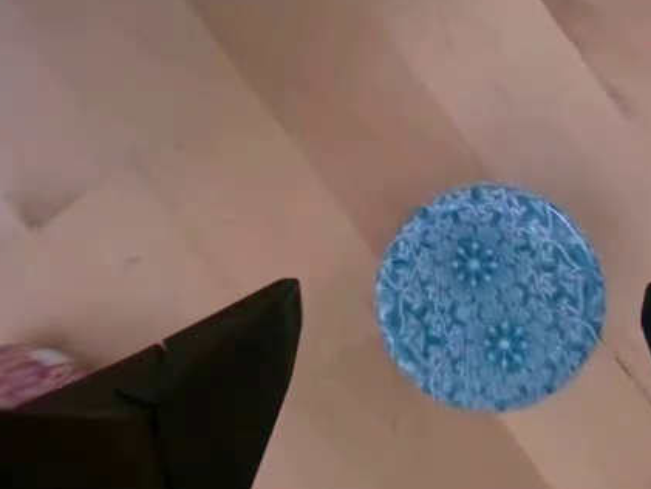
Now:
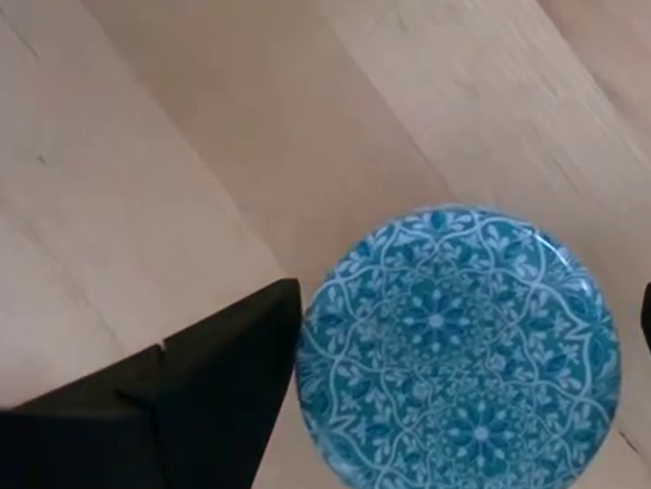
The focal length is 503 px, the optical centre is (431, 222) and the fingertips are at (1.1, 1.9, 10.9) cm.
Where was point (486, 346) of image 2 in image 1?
[509, 282]
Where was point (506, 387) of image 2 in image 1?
[523, 312]
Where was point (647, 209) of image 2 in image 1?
[639, 188]
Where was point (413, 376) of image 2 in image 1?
[457, 303]
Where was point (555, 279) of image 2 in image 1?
[559, 235]
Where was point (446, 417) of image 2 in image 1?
[480, 332]
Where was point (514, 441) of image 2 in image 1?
[528, 349]
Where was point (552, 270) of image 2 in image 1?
[557, 229]
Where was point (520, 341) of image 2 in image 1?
[533, 279]
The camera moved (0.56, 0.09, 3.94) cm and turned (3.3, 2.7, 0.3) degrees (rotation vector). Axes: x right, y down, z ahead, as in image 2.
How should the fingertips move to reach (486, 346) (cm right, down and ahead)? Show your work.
Match in image 1: (509, 282)
Lens distortion: small
With the camera's turn undone = (509, 282) rotated by (-3.3, -2.7, -0.3) degrees = (486, 311)
Shift in y = 311 - 346 = -35 px
Pixels from centre = 311 - 222 = 89 px
Depth = (focal length * move down - pixels from centre * move ahead) / shift = (503 * 0.09 - 89 * 3.94) / (-35) = (45.27 - 350.66) / (-35) = -305.39 / (-35) = 8.7 cm
Right of the camera = (x - centre x) * depth / focal length = (486 - 431) * 8.7 / 503 = 1.0 cm
Down from the camera = (y - centre y) * depth / focal length = (346 - 222) * 8.7 / 503 = 2.1 cm
From the fingertips = (right, down, depth) - fingertips = (1.0, 2.1, 8.7) - (1.1, 1.9, 10.9) = (-0.1, 0.2, -2.2) cm
Between the fingers? yes
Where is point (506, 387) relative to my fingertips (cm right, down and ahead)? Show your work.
Match in image 1: (523, 312)
Lens distortion: small
With the camera's turn undone = (523, 312) rotated by (-3.3, -2.7, -0.3) degrees = (500, 341)
Shift in y = 341 - 387 = -46 px
Pixels from centre = 341 - 222 = 119 px
Depth = (focal length * move down - pixels from centre * move ahead) / shift = (503 * 0.09 - 119 * 3.94) / (-46) = (45.27 - 468.86) / (-46) = -423.59 / (-46) = 9.2 cm
Right of the camera = (x - centre x) * depth / focal length = (506 - 431) * 9.2 / 503 = 1.4 cm
Down from the camera = (y - centre y) * depth / focal length = (387 - 222) * 9.2 / 503 = 3.0 cm
From the fingertips = (right, down, depth) - fingertips = (1.4, 3.0, 9.2) - (1.1, 1.9, 10.9) = (0.3, 1.1, -1.7) cm
Between the fingers? yes
